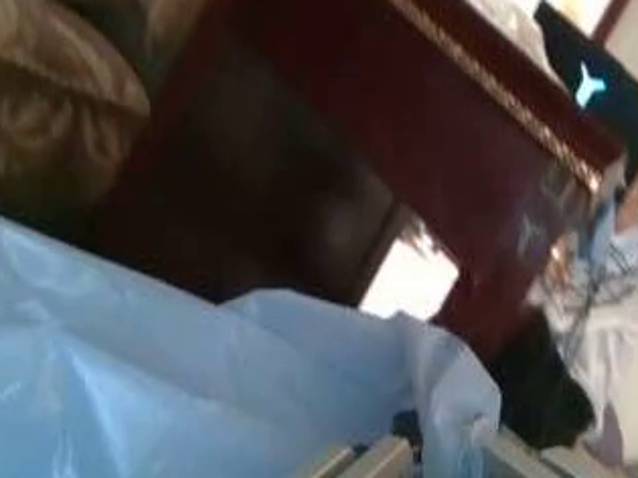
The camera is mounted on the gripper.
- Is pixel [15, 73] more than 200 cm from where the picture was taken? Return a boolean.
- false
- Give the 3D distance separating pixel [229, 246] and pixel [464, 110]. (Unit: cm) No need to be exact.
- 30 cm
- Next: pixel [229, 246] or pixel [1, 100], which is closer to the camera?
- pixel [229, 246]
